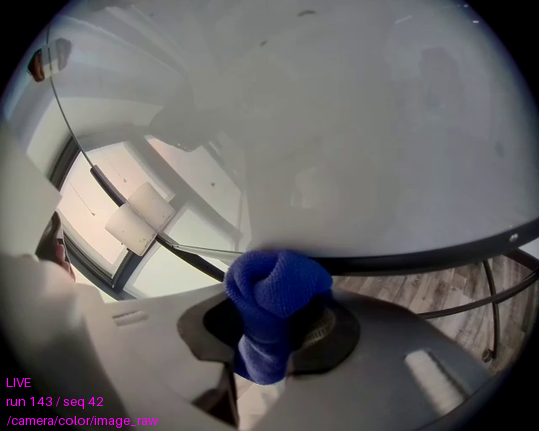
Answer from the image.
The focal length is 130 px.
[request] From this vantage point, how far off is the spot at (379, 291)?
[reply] About 56.9 centimeters
